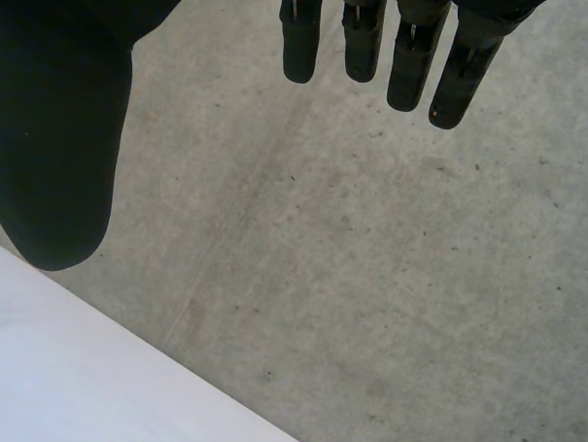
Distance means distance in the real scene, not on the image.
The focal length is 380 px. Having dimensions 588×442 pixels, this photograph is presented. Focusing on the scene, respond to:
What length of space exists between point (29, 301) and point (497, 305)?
839 millimetres

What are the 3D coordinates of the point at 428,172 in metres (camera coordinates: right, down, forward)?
(0.245, -0.088, 0.704)

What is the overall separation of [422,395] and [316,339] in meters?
0.209

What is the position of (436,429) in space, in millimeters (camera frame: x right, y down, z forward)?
(250, 366, 677)

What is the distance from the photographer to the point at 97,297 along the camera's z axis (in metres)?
0.789

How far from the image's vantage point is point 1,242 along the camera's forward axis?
2.725 feet

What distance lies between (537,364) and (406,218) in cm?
32.9

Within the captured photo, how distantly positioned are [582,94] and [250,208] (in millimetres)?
629

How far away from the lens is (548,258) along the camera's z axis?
0.668 metres

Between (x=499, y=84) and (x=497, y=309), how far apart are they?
1.321ft

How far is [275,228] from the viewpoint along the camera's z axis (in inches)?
29.19

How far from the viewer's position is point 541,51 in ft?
2.246

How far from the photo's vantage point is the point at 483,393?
67.0 centimetres

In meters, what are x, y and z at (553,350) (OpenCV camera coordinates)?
(0.440, 0.220, 0.657)

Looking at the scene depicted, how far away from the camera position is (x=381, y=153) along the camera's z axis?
0.718 m

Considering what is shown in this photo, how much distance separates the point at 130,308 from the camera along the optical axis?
77.6 cm

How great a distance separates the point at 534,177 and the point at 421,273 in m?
0.258

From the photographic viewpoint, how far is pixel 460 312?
0.684 meters
